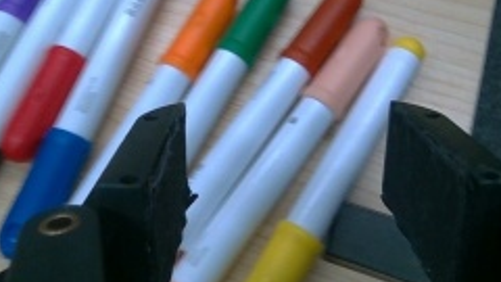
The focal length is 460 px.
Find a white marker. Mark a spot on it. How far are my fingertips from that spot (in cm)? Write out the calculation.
Where the fingertips would meet: at (283, 130), depth ≈ 11.2 cm
White marker: at (203, 266), depth ≈ 15.3 cm
Ahead = object depth - fingertip depth = 15.3 - 11.2 = 4.1 cm
Right of the fingertips ≈ -2.4 cm
Down from the fingertips ≈ 4.8 cm
Total distance = √(ahead² + right² + down²) = √(4.1² + (-2.4)² + 4.8²) = 6.8 cm
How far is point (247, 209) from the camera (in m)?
0.161
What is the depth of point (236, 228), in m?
0.159
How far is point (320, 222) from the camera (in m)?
0.158
